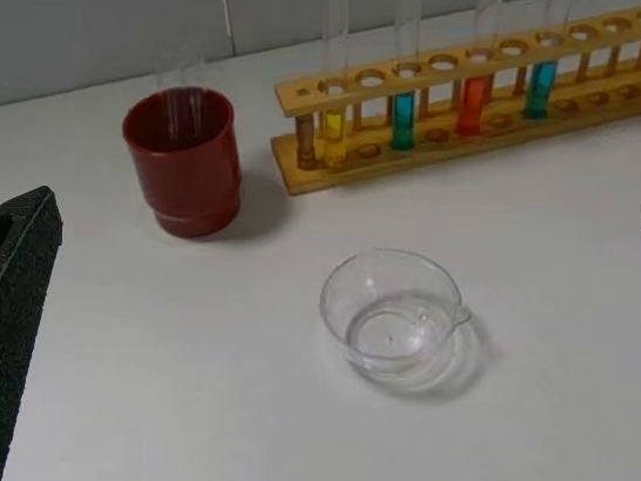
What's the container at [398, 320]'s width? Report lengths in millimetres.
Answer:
89
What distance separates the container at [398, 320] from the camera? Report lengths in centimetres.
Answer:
50.9
